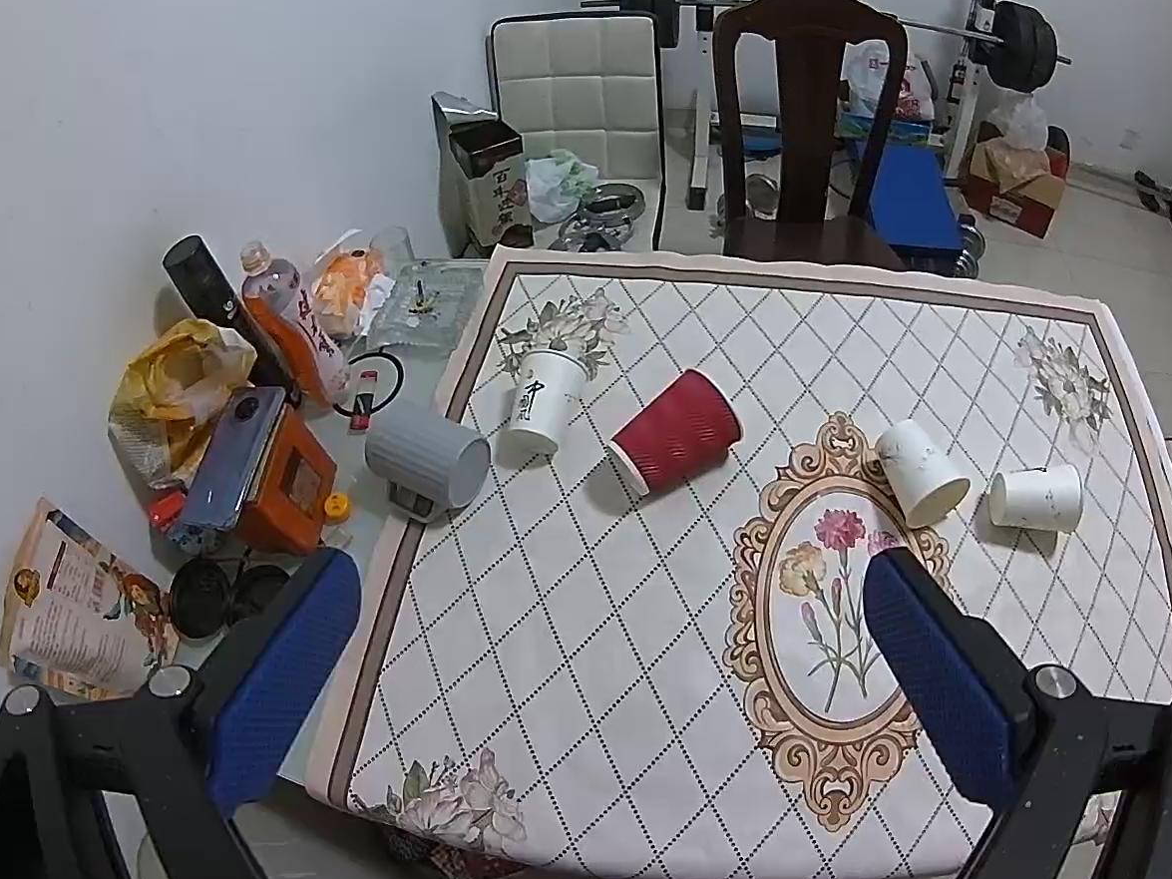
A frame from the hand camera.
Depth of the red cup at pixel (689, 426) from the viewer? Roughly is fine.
Depth: 55 centimetres.
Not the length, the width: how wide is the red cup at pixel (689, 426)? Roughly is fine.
Maybe 8 centimetres.
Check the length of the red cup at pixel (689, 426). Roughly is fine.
That's around 12 centimetres.
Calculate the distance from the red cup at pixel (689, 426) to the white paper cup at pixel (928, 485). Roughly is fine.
Close to 23 centimetres.
